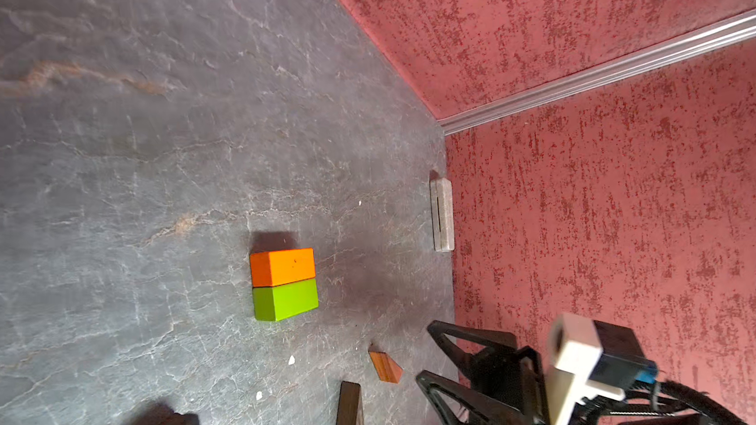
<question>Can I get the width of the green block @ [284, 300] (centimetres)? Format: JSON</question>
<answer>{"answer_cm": 2.9}</answer>
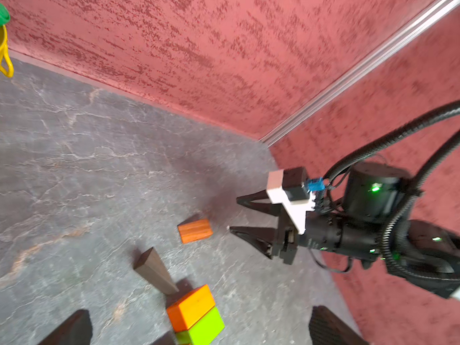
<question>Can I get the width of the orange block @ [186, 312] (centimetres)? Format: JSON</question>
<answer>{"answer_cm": 3.5}</answer>
